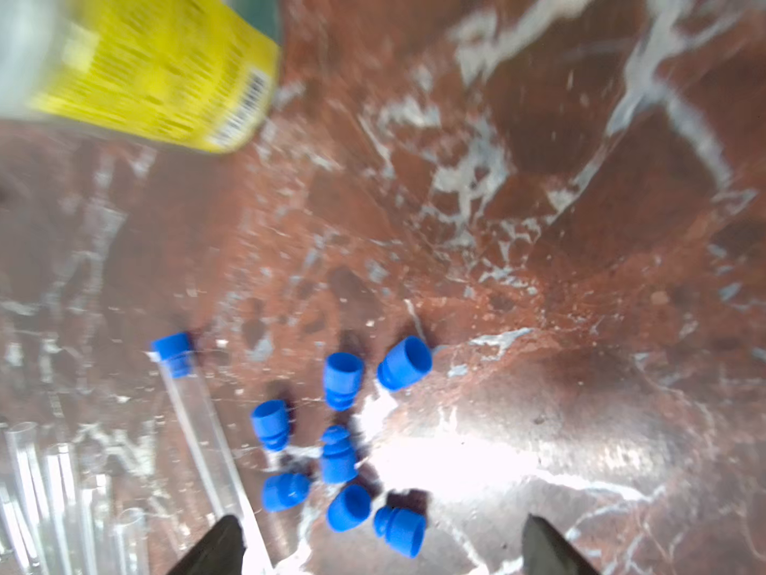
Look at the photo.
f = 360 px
Input: How far left or right should I steer the arm to line up with the test tube located at (21, 437), in m? Format: JSON Use signs: + is right.
Output: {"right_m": -0.291}
Input: Would a 0.081 m advance of the TCP along its approach vector fall short of the blue stopper located at (407, 364)? Format: JSON
Output: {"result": false}
Input: Within 0.029 m, is the end effector aimed at the blue stopper located at (407, 364)? Format: JSON
Output: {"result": true}
Input: How far should I advance the hand so its fingertips are level with the test tube located at (21, 437), in m? Format: JSON
Output: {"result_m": 0.158}
